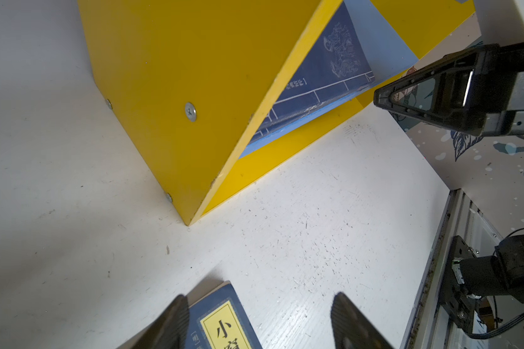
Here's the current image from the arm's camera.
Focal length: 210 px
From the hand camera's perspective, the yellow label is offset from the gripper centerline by 126 millimeters down.
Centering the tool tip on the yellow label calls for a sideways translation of 25 millimeters to the left.
